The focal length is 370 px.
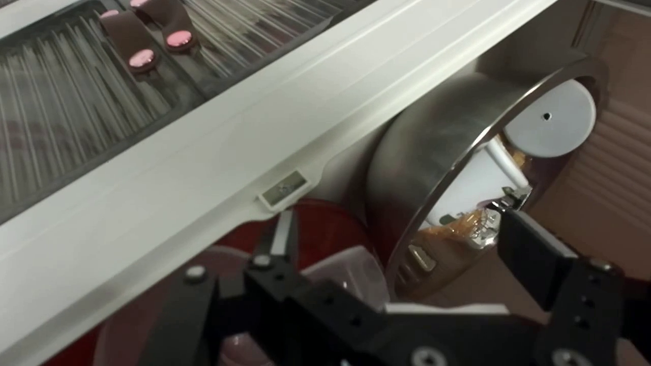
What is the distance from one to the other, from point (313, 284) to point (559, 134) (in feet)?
0.681

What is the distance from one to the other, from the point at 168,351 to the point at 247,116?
0.417 ft

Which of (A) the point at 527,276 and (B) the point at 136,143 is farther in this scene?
(B) the point at 136,143

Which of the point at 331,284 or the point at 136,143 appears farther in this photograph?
the point at 136,143

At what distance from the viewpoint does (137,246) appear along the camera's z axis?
0.157 metres

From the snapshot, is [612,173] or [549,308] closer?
[549,308]

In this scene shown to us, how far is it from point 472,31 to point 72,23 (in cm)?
29.2

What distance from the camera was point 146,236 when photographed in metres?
0.159

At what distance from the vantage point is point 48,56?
0.266m

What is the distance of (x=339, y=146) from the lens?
0.184m

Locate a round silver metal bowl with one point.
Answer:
[422, 147]

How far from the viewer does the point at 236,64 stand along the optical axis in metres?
0.218

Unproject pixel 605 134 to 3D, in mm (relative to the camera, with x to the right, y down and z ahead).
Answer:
(217, -39, 290)

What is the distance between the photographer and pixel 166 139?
18.6cm

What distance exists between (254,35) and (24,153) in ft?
0.475

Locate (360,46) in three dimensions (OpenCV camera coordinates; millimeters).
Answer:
(19, -76, 206)

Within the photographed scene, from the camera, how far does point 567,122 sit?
22.7cm

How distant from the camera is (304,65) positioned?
20.3cm
